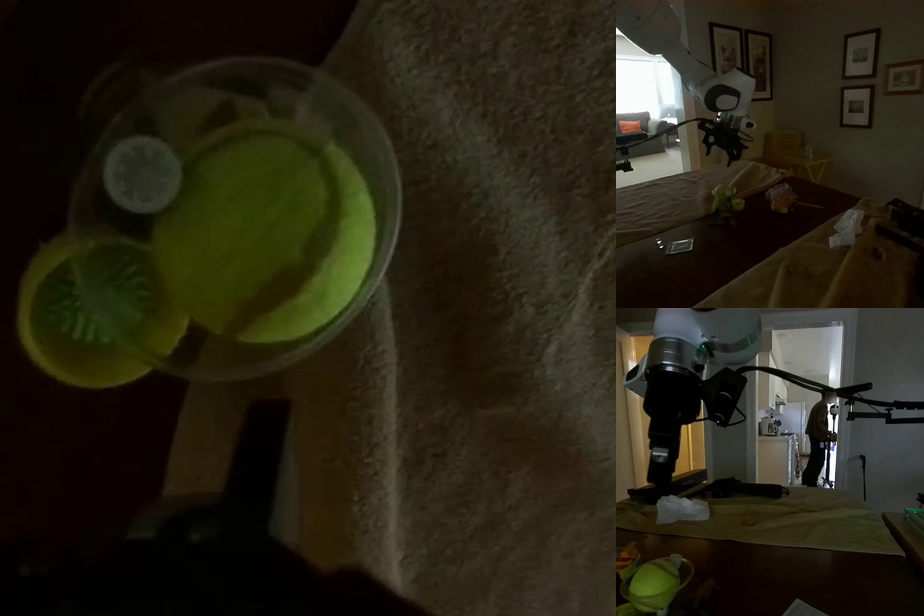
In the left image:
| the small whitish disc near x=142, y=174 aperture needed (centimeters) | 1.9 |
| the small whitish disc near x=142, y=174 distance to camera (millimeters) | 234 |
